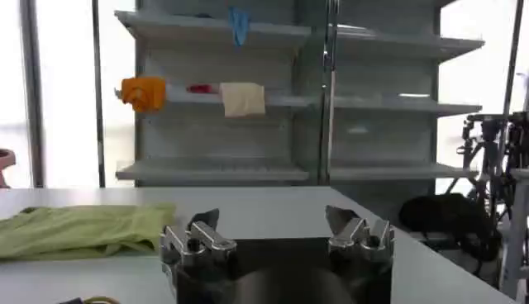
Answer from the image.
Estimate, in the real 3D scene, the distance from the green fabric at (79, 231) to the cloth at (243, 95).
(1) 29.3 centimeters
(2) 96.8 centimeters
(3) 53.3 centimeters
(4) 16.1 centimeters
(2)

How wide is the cloth at (243, 95), so I know how far to open the claw?
(1) 19.5 centimeters
(2) 43.2 centimeters
(3) 29.0 centimeters
(4) 13.1 centimeters
(1)

the cloth at (243, 95) or the green fabric nearer to camera
(1) the green fabric
(2) the cloth
(1)

